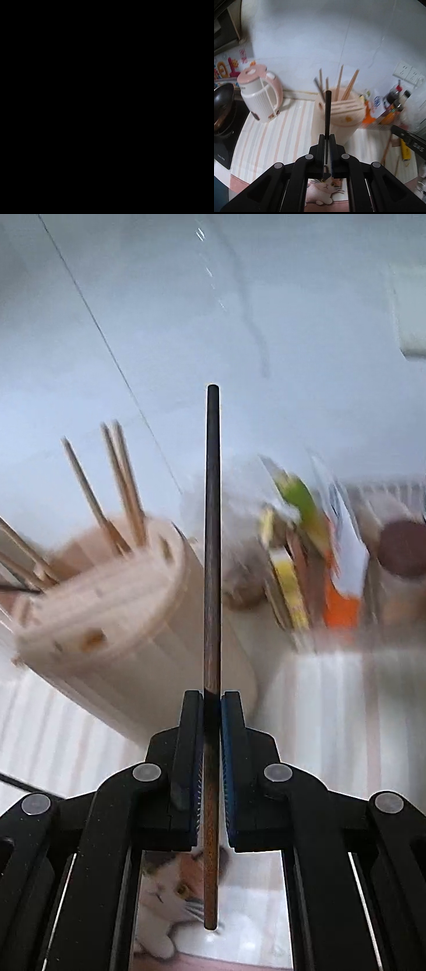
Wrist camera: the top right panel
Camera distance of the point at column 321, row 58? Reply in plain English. Its depth is about 345 mm.
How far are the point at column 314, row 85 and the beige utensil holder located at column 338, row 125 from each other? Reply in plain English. Approximately 281 mm.
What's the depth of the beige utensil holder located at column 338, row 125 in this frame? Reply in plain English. Its depth is about 212 mm.
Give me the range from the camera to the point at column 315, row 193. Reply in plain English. Estimated at 237 mm.
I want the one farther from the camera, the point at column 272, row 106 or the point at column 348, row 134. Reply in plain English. The point at column 272, row 106 is farther.
